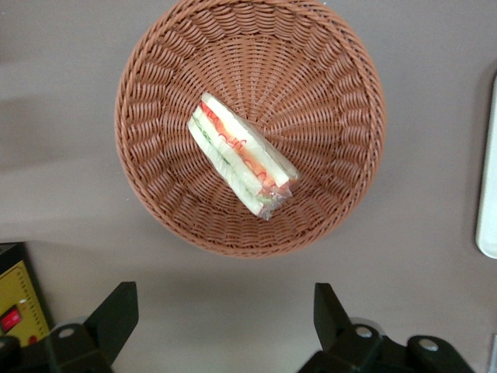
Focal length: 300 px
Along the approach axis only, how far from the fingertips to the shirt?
I can't see the shirt here.

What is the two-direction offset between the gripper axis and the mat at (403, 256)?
I can't see the mat here.

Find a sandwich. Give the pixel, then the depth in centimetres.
(241, 155), 28.8 cm

